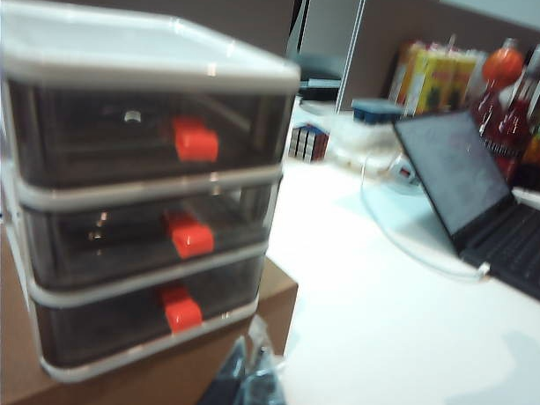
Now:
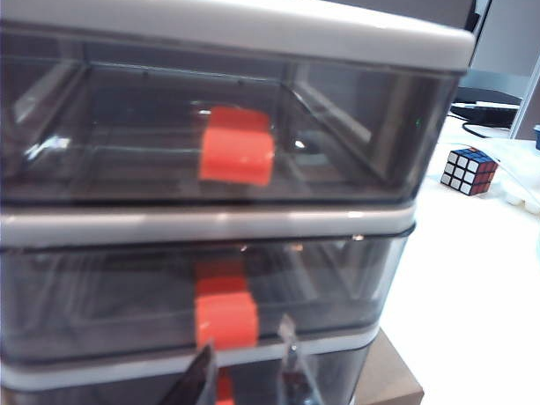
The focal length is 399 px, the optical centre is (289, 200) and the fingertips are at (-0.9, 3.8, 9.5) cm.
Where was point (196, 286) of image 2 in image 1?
[167, 226]
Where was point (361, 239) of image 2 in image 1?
[254, 188]
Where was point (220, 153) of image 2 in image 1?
[188, 144]
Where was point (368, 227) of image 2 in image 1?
[258, 180]
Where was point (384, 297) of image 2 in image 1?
[269, 222]
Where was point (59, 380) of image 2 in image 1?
[90, 297]
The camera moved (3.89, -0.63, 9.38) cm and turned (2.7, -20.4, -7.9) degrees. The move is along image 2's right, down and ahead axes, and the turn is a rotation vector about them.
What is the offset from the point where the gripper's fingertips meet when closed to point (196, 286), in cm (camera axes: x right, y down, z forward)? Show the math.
In image 1: (167, 226)
Lens distortion: small
With the camera's turn undone = (167, 226) rotated by (-2.7, 20.4, 7.9) degrees = (309, 237)
Shift in x = 309 − 196 = 113 px
Pixels from centre = 309 − 289 = 20 px
Depth = (focal length × move right − pixels from centre × move ahead) ÷ shift = (399 × 3.89 − 20 × 9.38) ÷ 113 = (1552.11 − 187.6) ÷ 113 = 1364.51 ÷ 113 = 12.1 cm
Right of the camera = (x − centre x) × depth ÷ focal length = (196 − 289) × 12.1 ÷ 399 = -2.8 cm
Down from the camera = (y − centre y) × depth ÷ focal length = (286 − 200) × 12.1 ÷ 399 = 2.6 cm
From the fingertips = (right, down, depth) − fingertips = (-2.8, 2.6, 12.1) − (-0.9, 3.8, 9.5) = (-1.9, -1.2, 2.6) cm
Is that point where the fingertips would close? no
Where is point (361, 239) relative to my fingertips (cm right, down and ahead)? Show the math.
In image 1: (254, 188)
Lens distortion: small
With the camera's turn undone = (254, 188) rotated by (-2.7, 20.4, 7.9) degrees = (399, 212)
Shift in x = 399 − 361 = 38 px
Pixels from centre = 399 − 289 = 110 px
Depth = (focal length × move right − pixels from centre × move ahead) ÷ shift = (399 × 3.89 − 110 × 9.38) ÷ 38 = (1552.11 − 1031.8) ÷ 38 = 520.31 ÷ 38 = 13.7 cm
Right of the camera = (x − centre x) × depth ÷ focal length = (361 − 289) × 13.7 ÷ 399 = 2.5 cm
Down from the camera = (y − centre y) × depth ÷ focal length = (239 − 200) × 13.7 ÷ 399 = 1.3 cm
From the fingertips = (right, down, depth) − fingertips = (2.5, 1.3, 13.7) − (-0.9, 3.8, 9.5) = (3.4, -2.5, 4.2) cm
Is that point where the fingertips would close? no
